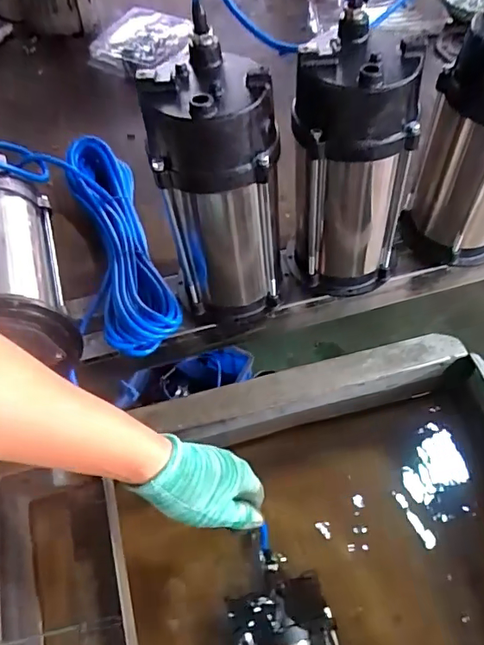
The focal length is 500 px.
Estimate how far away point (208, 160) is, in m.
0.47
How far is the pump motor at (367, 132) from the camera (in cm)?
54.8
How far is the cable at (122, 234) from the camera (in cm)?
65.1
